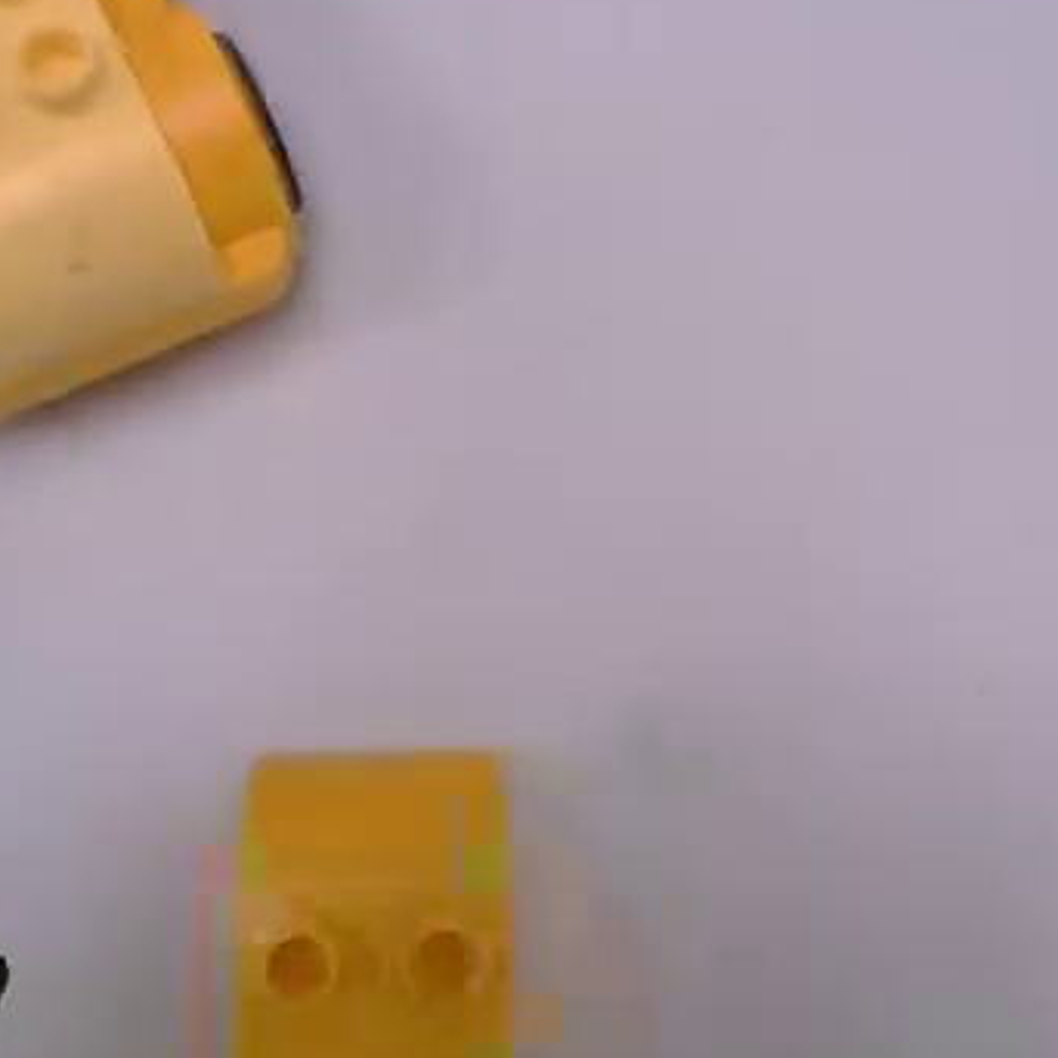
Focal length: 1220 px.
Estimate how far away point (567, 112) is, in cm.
18.9
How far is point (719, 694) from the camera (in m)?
0.168
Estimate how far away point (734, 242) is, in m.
0.186
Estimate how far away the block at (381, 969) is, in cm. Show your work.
Physical size: about 3.0 cm
Edges: (230, 969), (511, 969)
Apparent size = 511 - 230 = 281 px
Depth = focal length * physical size / apparent size = 1220 * 3.0 / 281 = 13.0 cm
